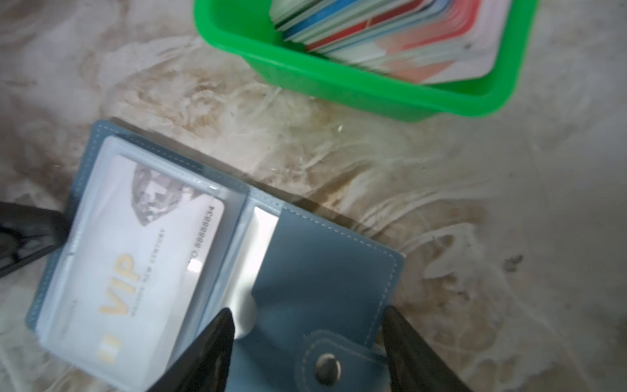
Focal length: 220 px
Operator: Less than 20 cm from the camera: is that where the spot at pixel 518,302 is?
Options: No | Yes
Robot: Yes
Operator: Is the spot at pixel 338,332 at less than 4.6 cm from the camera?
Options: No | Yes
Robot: No
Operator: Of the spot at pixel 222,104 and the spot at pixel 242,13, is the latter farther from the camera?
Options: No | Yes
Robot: No
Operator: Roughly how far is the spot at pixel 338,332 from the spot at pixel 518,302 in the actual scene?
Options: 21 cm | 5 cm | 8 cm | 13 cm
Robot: 8 cm
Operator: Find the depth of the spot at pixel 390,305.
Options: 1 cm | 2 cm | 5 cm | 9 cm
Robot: 9 cm
